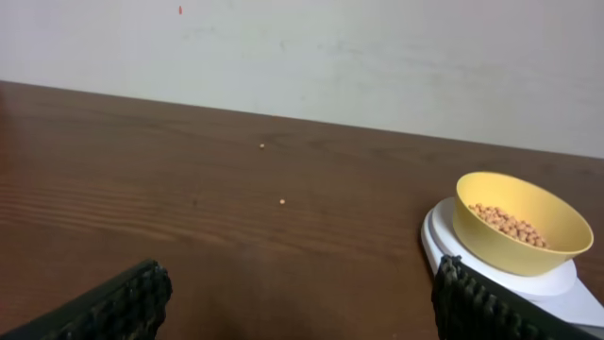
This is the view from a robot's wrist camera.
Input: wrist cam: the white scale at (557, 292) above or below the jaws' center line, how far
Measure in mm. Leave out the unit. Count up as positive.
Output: -148
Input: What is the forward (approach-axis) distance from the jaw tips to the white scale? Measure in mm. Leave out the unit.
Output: 128
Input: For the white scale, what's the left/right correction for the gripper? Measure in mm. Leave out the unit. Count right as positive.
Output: 229
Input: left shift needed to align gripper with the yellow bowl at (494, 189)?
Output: no
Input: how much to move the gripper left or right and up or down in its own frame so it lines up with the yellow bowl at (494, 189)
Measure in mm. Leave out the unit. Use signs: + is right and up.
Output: 217, -101
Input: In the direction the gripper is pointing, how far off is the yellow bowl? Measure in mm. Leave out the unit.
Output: 234
